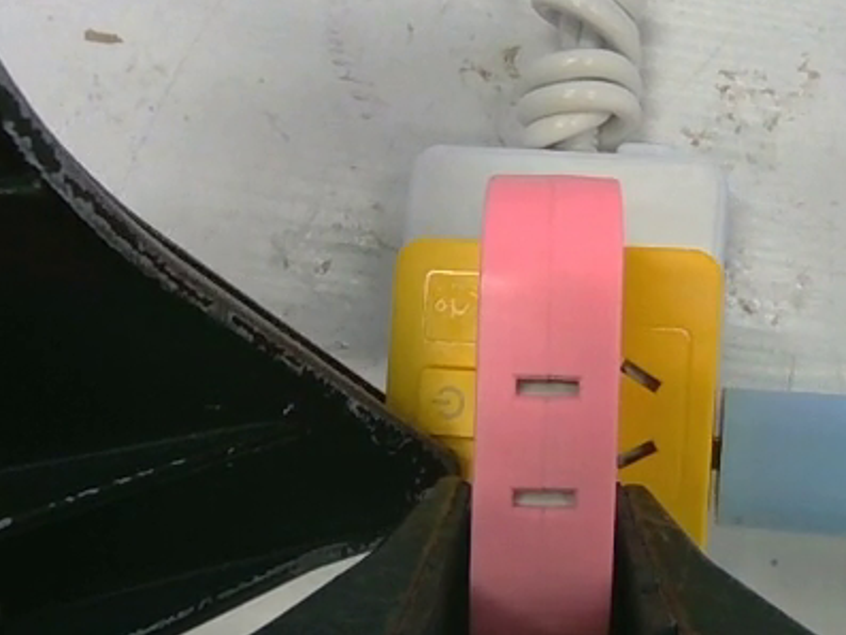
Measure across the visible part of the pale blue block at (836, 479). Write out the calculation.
Real size ≈ 2.5 cm
Opposite edges: (834, 533), (841, 397)
Size in pixels = √((841 − 834)² + (533 − 397)²) = 136 px
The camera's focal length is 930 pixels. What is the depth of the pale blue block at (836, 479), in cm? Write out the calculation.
Distance = focal length × real size ÷ size in pixels = 930 × 2.5 ÷ 136 = 17.1 cm
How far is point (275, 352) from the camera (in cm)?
13.3
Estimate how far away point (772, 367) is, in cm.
24.4
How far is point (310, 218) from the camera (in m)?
0.265
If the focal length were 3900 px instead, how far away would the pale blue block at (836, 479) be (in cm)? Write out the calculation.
Distance = focal length × real size ÷ size in pixels = 3900 × 2.5 ÷ 136 = 71.7 cm
